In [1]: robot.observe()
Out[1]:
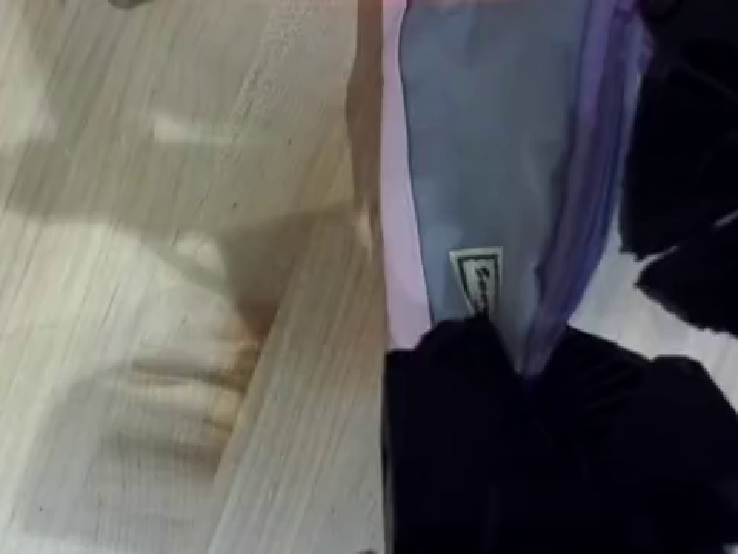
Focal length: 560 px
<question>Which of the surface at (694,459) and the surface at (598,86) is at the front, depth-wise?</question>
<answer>Looks like the surface at (694,459).</answer>
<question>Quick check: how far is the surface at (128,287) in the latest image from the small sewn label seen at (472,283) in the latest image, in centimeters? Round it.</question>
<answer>Estimated: 13 centimetres.</answer>
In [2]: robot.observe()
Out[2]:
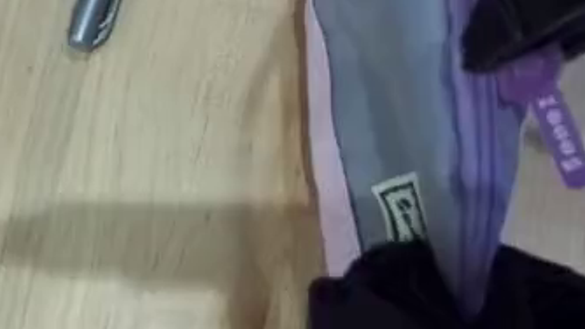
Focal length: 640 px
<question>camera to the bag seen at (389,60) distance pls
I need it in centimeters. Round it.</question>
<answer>The camera is 20 centimetres from the bag seen at (389,60).</answer>
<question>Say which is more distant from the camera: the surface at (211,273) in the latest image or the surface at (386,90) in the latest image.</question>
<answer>The surface at (211,273) in the latest image, it's more distant.</answer>
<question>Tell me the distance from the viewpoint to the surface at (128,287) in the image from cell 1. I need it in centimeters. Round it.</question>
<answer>About 22 centimetres.</answer>
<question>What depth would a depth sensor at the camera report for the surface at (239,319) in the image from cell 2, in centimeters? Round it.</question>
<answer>Roughly 25 centimetres.</answer>
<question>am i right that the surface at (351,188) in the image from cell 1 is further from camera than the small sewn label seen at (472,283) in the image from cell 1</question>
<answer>Yes.</answer>
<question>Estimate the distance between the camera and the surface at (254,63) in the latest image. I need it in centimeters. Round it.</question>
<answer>27 centimetres.</answer>
